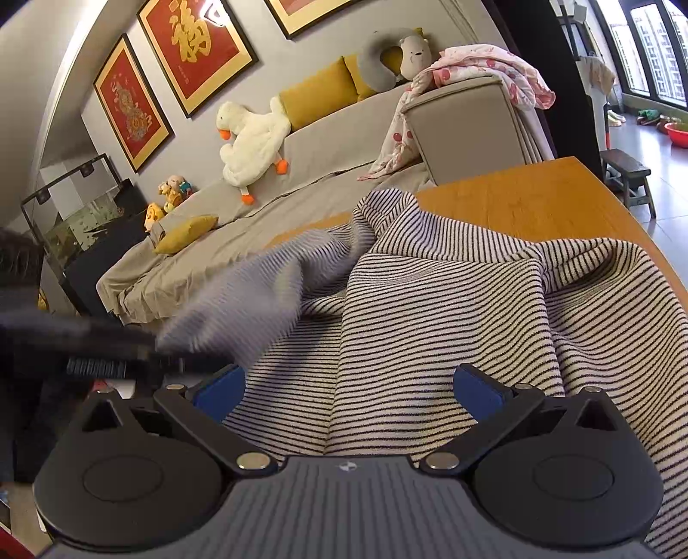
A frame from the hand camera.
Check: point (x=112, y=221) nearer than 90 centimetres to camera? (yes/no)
no

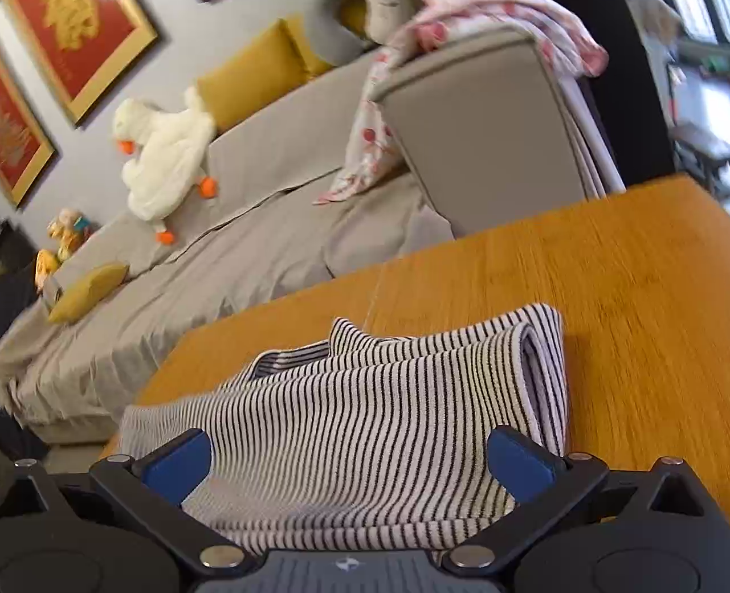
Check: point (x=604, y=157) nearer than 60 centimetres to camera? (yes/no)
no

